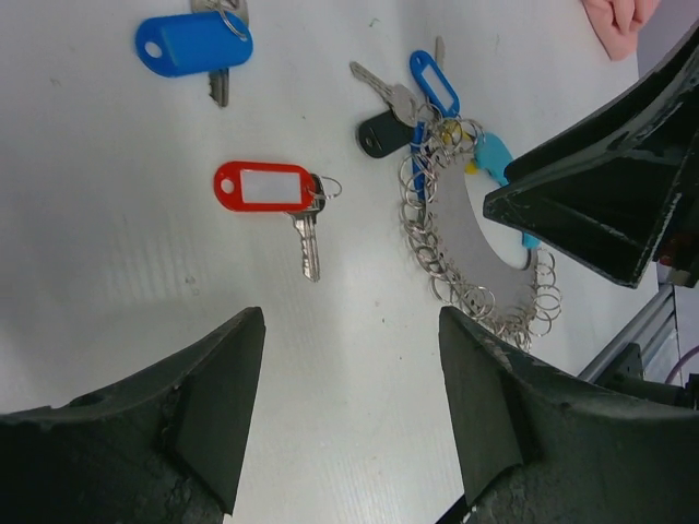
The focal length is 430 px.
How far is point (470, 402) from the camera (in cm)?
10.9
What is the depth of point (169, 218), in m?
0.17
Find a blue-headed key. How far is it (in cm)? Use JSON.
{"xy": [492, 155], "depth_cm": 30.4}
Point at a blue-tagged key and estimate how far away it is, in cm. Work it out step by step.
Pixel: (180, 44)
Opposite edges: (137, 50), (251, 37)
Size in pixels = √((251 − 137)² + (50 − 37)²) = 115 px
Real size ≈ 4.8 cm
Distance from the camera = focal length × real size / size in pixels = 430 × 4.8 / 115 = 17.9 cm
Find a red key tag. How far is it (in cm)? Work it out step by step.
Pixel: (246, 186)
Opposite edges: (263, 210), (264, 162)
Size in pixels = √((264 − 263)² + (210 − 162)²) = 48 px
Real size ≈ 2.2 cm
Distance from the camera = focal length × real size / size in pixels = 430 × 2.2 / 48 = 19.7 cm
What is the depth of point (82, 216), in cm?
14.6
